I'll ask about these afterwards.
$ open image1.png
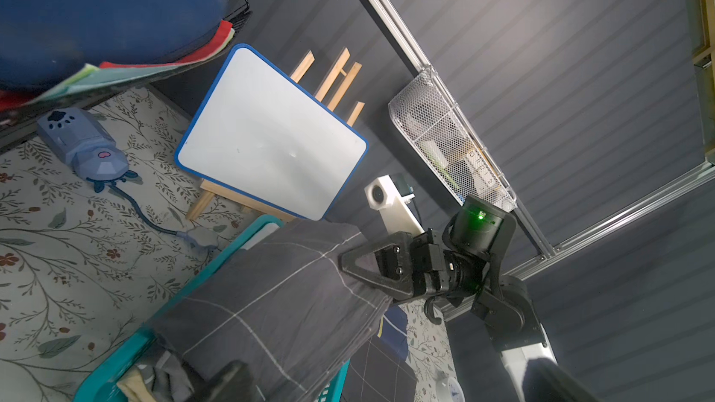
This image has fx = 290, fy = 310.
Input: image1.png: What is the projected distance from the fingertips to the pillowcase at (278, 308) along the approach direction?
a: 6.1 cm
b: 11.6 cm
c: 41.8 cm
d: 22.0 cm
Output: b
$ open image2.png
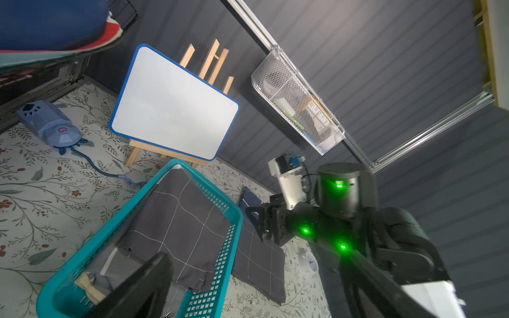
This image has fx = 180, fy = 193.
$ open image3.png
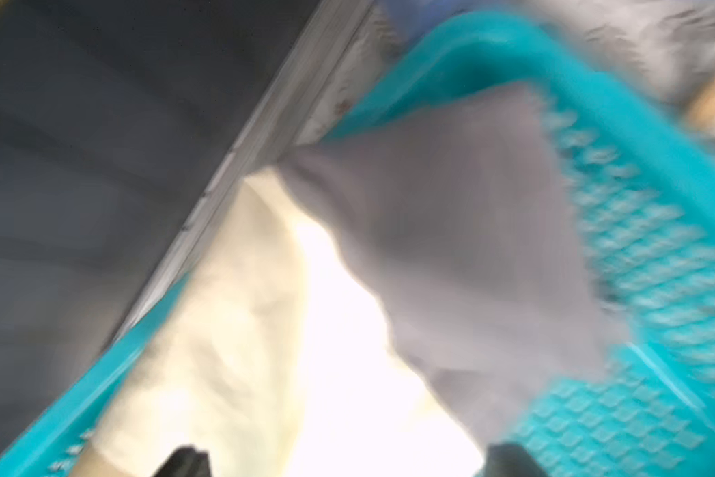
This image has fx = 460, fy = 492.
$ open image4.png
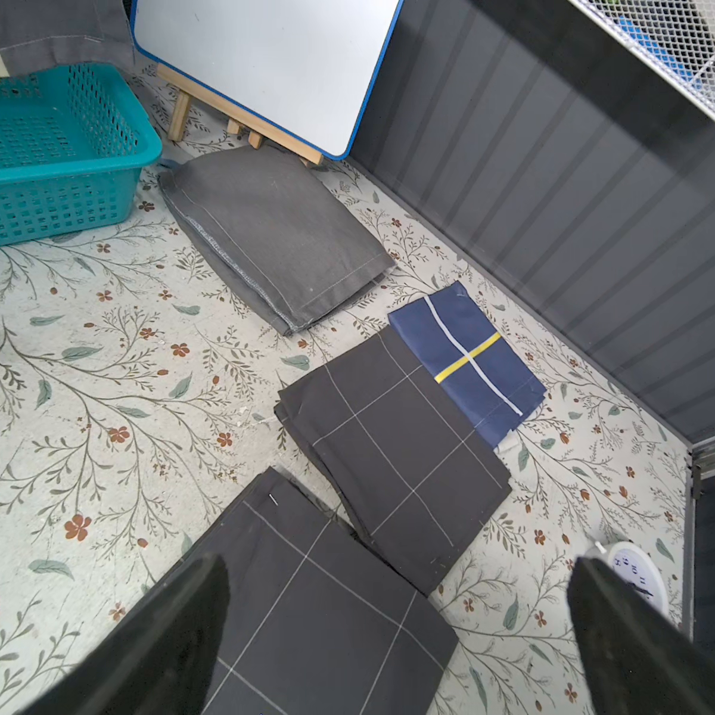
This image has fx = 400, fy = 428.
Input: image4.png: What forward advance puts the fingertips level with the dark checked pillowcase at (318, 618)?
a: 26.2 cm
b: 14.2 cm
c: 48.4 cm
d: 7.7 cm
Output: b
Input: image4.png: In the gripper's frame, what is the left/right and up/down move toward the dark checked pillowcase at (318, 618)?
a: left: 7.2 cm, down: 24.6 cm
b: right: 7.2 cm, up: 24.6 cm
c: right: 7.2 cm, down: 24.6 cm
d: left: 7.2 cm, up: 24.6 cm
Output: a
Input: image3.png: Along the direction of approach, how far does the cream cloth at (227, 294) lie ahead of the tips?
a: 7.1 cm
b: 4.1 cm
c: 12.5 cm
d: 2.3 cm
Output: a
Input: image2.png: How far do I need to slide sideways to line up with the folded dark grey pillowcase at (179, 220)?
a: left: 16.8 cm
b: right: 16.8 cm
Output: a
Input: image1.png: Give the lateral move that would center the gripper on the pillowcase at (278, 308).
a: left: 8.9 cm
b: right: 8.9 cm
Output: a
